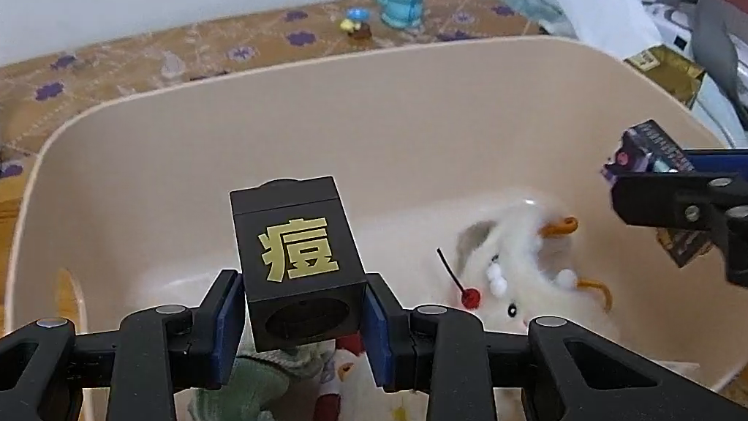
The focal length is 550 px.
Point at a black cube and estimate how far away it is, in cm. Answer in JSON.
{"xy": [297, 248], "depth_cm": 14.0}
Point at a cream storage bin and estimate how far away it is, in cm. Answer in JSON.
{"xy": [422, 135], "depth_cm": 29.6}
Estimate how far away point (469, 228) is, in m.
0.32
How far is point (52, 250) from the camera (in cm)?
19.5
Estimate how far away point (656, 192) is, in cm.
15.3
